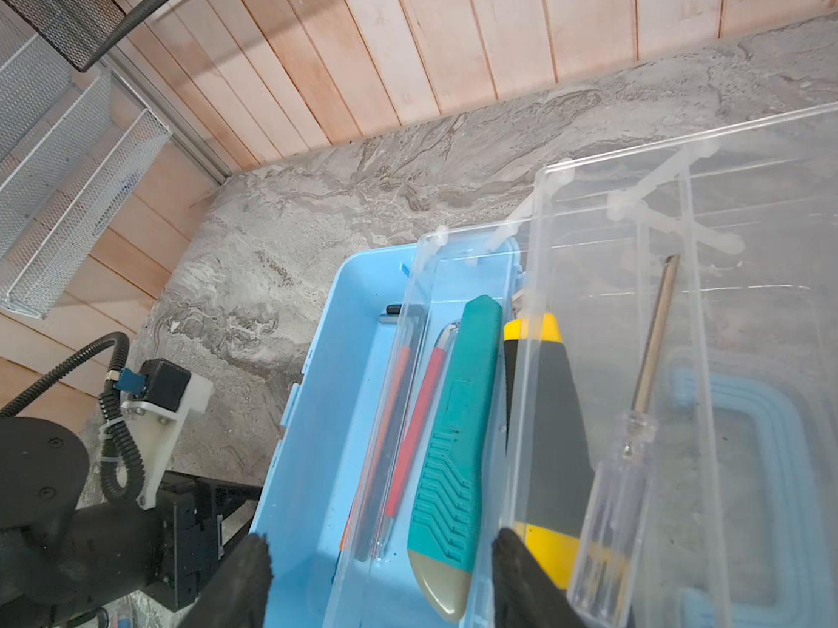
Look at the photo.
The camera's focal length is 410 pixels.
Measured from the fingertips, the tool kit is 0.258 metres away.
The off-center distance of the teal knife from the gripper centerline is 0.045 metres right.
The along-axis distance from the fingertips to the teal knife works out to 0.103 metres.
